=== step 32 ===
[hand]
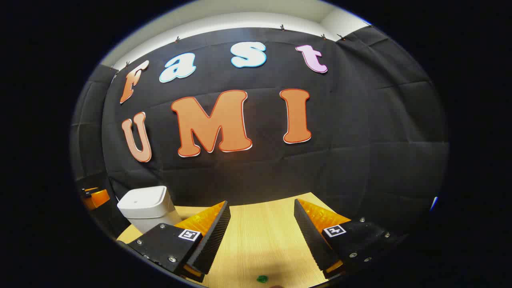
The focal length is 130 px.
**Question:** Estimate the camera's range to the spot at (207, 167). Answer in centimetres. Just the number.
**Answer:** 61.2

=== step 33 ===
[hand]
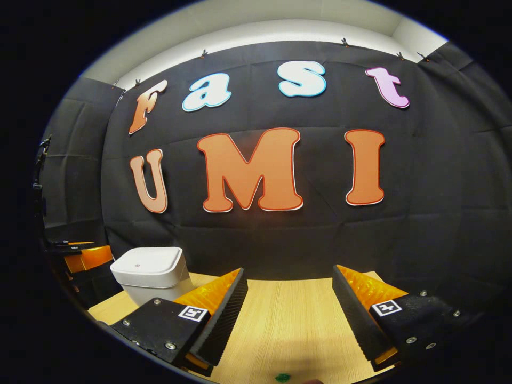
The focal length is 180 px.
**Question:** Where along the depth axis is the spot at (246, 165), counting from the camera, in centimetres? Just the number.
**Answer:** 59.2

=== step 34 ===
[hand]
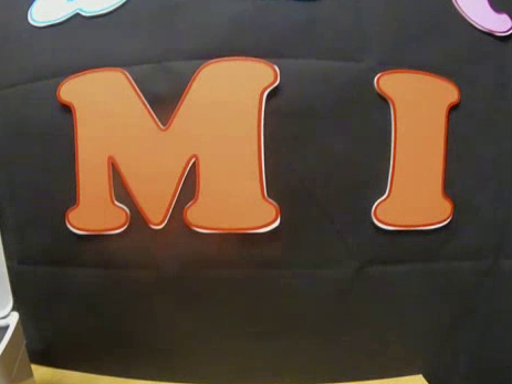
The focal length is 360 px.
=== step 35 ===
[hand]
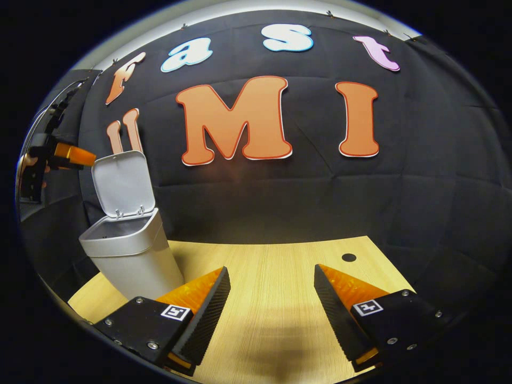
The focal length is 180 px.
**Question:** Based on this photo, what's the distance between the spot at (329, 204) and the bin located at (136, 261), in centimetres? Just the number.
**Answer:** 55.2

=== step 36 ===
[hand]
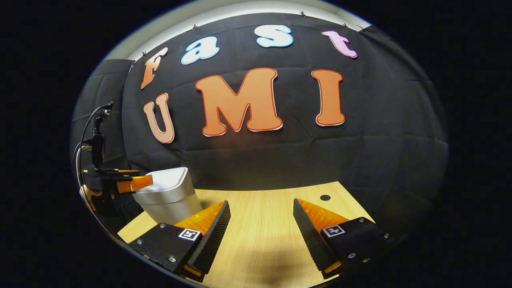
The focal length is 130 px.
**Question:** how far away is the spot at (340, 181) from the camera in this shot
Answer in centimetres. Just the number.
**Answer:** 56.9

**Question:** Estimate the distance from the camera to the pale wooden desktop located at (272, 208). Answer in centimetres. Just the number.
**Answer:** 51.0

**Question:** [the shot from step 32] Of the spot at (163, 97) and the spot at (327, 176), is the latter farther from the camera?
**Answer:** yes

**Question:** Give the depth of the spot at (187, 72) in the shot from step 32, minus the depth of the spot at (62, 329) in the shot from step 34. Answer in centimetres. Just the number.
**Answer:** -12.9

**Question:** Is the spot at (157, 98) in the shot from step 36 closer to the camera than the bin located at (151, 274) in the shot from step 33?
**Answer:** no

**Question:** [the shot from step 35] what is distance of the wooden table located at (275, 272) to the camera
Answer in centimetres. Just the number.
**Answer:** 48.1

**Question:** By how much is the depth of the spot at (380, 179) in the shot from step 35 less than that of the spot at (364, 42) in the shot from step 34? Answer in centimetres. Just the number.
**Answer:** 9.1

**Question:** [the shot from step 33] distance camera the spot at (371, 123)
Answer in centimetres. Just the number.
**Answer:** 47.4

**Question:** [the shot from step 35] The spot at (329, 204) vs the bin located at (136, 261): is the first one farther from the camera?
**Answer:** yes

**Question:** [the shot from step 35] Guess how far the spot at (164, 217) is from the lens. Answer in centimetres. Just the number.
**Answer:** 60.9

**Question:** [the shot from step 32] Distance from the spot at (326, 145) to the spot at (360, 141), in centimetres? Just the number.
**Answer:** 21.3

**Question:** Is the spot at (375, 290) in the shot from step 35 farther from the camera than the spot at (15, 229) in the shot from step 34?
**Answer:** no

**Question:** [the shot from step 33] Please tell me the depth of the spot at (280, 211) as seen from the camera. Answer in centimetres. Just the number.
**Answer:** 60.0

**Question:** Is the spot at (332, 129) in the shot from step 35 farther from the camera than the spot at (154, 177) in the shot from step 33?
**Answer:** no

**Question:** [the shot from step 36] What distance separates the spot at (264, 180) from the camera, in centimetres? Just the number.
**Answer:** 59.0

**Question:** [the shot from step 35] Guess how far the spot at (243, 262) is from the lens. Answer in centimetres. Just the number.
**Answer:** 54.0

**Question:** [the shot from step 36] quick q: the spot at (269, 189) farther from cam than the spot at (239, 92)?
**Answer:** yes

